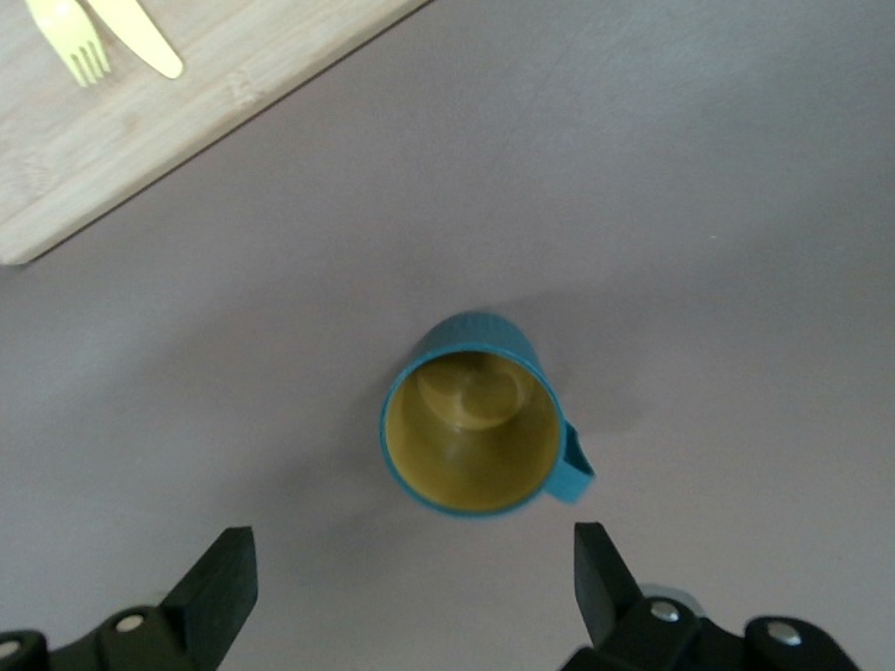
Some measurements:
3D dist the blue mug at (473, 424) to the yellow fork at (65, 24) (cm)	30.2
